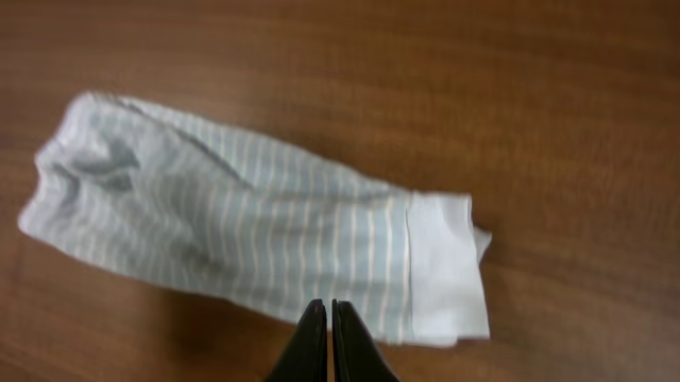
The cloth is roughly 103 mm across.
